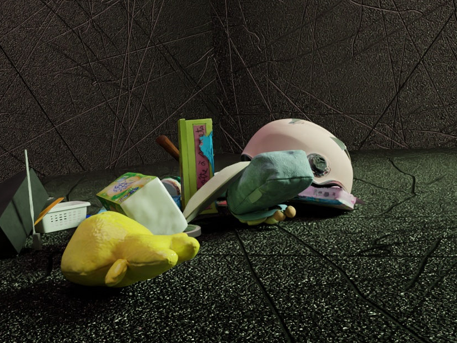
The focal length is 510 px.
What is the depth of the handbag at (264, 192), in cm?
94.9
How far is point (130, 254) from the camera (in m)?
0.593
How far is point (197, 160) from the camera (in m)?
1.151
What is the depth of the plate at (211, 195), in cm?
101.6
